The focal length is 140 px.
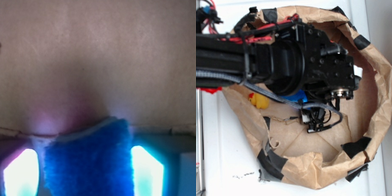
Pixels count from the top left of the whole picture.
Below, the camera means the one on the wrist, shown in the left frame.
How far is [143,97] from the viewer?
0.256 feet

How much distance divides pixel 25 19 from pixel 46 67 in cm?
2.6

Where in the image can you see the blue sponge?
(88, 161)

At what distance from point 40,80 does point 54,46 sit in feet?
0.063

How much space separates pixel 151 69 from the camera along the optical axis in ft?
0.249

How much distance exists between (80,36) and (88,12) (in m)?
0.012

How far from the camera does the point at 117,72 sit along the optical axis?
7.5 centimetres

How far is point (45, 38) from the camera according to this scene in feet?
0.221

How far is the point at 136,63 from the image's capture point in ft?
0.245

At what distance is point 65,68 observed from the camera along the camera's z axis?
7.2 centimetres

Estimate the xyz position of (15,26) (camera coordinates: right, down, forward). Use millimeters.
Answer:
(-42, -37, 65)

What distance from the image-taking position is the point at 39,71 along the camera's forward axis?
70mm

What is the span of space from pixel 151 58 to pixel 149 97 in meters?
0.020

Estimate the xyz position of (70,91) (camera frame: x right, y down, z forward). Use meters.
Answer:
(-0.014, -0.003, 0.074)

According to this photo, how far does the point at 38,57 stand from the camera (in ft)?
0.226
